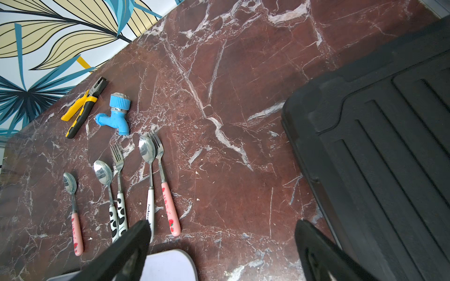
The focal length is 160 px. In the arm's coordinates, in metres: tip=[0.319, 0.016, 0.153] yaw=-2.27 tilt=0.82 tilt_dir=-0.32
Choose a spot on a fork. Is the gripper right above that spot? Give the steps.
Fork: pixel (174, 223)
Spot straight below the gripper: (259, 205)
Gap right in the image ~ -0.134 m
Gap up in the image ~ -0.029 m
Image right, in the arm's axes = (cos(yaw), sin(yaw)) = (cos(-2.27), sin(-2.27)) = (-0.644, -0.765)
Image up, in the arm's axes = (-sin(yaw), cos(yaw)) = (0.765, -0.644)
Move = gap right * image right + gap up * image up = -0.134 * (-0.644, -0.765) + (-0.029) * (0.765, -0.644) = (0.064, 0.121) m
Target = tip + move = (0.319, 0.016) + (0.064, 0.121) = (0.383, 0.137) m
Distance to move = sqrt(0.064**2 + 0.121**2) = 0.137 m
Lined up (within 0.02 m)? 0.137 >= 0.02, so no
